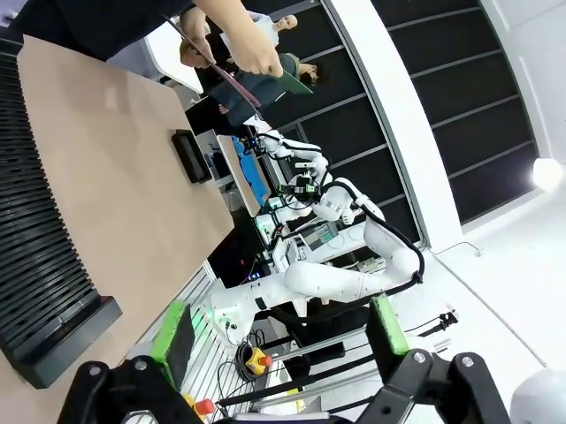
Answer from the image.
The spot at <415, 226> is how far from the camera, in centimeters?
506 centimeters
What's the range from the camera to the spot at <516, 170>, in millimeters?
4632 millimeters
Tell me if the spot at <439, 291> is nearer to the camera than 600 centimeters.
Yes
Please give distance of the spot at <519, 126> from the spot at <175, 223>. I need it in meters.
6.02 meters
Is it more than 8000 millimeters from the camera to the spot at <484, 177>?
No
